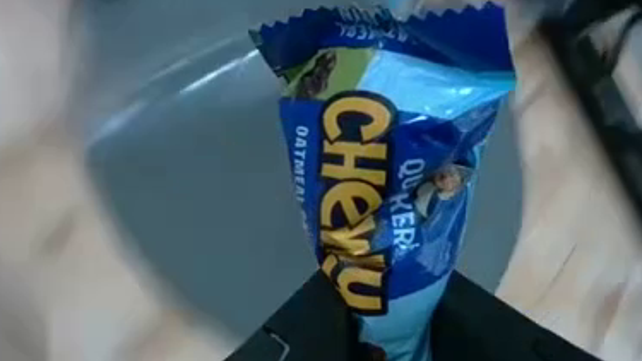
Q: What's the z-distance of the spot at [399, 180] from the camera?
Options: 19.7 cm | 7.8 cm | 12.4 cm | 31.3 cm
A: 7.8 cm
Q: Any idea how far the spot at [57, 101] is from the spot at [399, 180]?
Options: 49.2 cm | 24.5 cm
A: 24.5 cm
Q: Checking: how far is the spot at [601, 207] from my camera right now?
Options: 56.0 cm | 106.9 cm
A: 56.0 cm
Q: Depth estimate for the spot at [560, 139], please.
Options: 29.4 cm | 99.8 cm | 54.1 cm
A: 54.1 cm
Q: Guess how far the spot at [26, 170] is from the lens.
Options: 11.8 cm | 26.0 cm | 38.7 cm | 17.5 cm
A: 26.0 cm
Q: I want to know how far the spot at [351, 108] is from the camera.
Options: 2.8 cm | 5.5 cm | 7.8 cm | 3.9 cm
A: 7.8 cm
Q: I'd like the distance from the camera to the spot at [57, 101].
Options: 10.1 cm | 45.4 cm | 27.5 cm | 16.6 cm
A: 27.5 cm
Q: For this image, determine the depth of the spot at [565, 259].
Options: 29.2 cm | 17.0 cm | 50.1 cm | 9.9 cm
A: 50.1 cm
